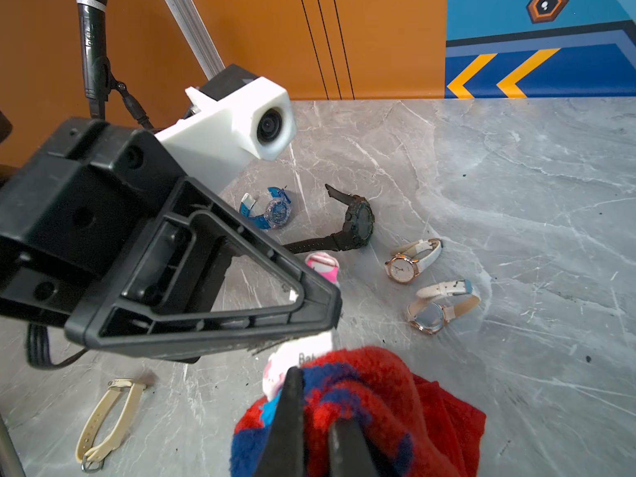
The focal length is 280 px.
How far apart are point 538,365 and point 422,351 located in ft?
0.30

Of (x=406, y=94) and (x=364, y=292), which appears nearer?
(x=364, y=292)

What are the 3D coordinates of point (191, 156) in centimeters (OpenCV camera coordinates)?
(-6.4, -3.9, 14.3)

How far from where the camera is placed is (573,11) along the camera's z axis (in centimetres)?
35.7

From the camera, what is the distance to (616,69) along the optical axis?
1.226 ft

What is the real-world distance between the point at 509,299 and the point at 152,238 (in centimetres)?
29.3

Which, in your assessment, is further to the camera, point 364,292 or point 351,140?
point 351,140

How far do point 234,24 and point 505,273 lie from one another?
75.5 cm

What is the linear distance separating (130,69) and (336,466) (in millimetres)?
824

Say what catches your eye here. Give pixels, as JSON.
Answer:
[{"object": "cloth", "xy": [392, 399]}]

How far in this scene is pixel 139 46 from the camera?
0.64 metres

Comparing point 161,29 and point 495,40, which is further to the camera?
point 161,29

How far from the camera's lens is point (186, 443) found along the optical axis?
0.913 ft

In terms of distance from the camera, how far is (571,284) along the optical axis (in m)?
0.25

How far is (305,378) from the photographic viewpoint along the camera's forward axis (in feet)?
0.26

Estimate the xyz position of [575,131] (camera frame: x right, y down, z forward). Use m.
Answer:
(0.347, -0.134, 0.353)

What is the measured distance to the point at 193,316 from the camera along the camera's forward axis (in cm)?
9.9

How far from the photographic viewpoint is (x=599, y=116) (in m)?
0.36
